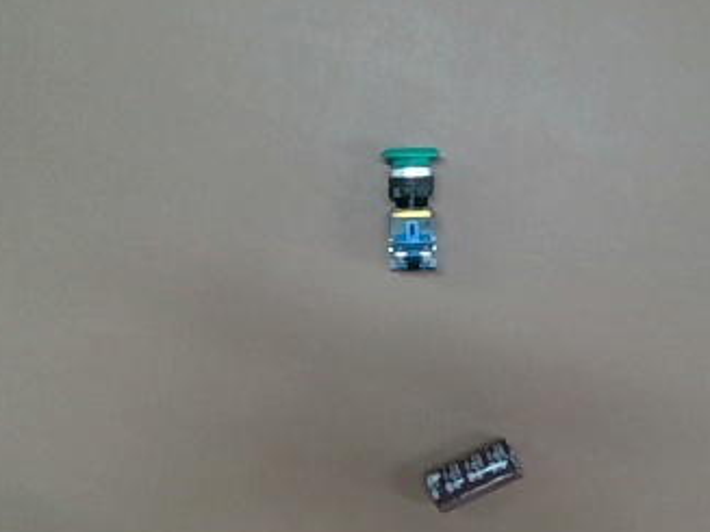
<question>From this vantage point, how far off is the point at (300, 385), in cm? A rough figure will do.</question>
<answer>59</answer>
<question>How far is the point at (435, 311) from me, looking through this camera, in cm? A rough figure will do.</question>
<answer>57</answer>
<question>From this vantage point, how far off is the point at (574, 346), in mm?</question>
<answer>565</answer>
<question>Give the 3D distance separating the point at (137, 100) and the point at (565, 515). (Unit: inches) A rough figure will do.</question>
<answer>16</answer>
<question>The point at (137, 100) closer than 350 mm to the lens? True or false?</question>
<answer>false</answer>
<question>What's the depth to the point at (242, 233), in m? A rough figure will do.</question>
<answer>0.58</answer>
